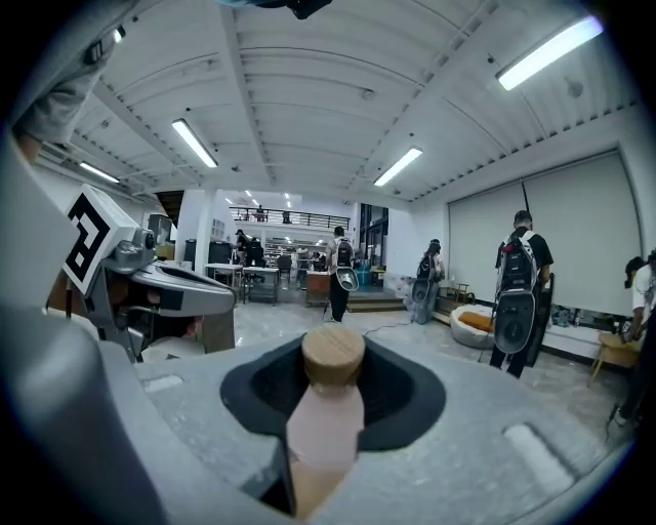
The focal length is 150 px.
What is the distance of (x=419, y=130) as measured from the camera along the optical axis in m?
1.64

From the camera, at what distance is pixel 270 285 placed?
3.94 metres

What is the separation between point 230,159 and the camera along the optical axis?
99.62 inches

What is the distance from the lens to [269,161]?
274.7cm

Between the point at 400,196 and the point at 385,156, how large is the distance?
1881 millimetres

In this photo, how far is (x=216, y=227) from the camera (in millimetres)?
4827

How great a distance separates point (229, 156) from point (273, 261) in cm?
410.1

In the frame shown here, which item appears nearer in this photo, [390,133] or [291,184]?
[390,133]

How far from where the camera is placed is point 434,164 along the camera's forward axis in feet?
7.69

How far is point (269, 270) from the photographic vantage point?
3414 millimetres

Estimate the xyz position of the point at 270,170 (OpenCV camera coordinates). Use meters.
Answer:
(-1.368, -1.956, 3.024)

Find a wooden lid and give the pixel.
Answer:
[332,356]

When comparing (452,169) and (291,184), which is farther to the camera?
(291,184)

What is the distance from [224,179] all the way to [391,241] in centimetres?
550.1

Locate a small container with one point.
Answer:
(324, 436)

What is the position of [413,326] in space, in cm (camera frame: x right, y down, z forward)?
(149.7, 124.4, 248.2)

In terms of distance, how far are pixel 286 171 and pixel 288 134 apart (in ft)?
3.95

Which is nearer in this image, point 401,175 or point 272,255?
point 401,175

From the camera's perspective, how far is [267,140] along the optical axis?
2.13 metres
